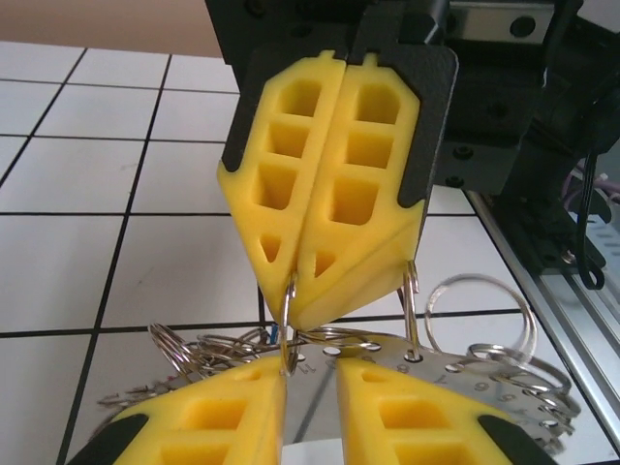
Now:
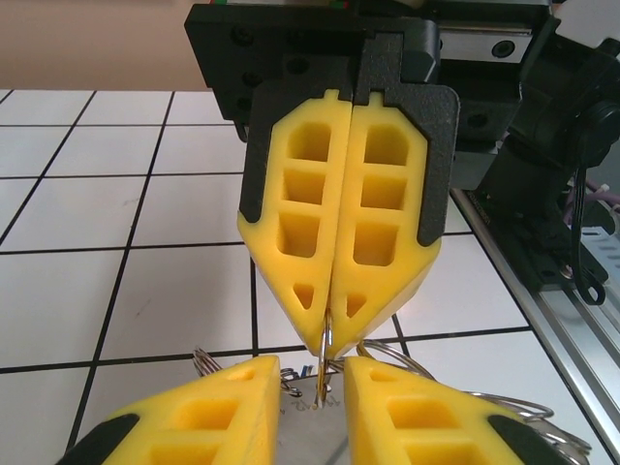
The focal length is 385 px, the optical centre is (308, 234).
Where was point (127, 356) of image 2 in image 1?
[130, 324]
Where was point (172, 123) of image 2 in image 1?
[174, 88]
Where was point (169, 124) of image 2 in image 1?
[169, 88]
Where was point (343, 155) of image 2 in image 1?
moved
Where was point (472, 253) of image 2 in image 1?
[474, 234]
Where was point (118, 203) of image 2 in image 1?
[116, 168]
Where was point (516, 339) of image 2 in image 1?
[518, 320]
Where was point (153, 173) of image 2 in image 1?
[152, 139]
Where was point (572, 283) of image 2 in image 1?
[572, 268]
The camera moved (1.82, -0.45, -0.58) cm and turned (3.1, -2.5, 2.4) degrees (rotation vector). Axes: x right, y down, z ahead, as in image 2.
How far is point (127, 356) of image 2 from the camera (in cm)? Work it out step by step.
In image 1: (130, 324)
Lens distortion: small
Corrected for the turn = (130, 324) rotated by (-3.1, 2.5, -2.4) degrees = (152, 351)
Parallax in x = 152 − 127 = 25 px
Pixels from centre = 152 − 308 = -156 px
Depth = (focal length × move right − pixels from centre × move ahead) / parallax = (385 × 1.82 − (-156) × (-0.58)) / 25 = (700.7 − 90.48) / 25 = 610.22 / 25 = 24.4 cm
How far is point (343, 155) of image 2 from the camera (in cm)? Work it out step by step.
In image 1: it moved, so can't triangulate
Estimated depth ≈ 9.5 cm
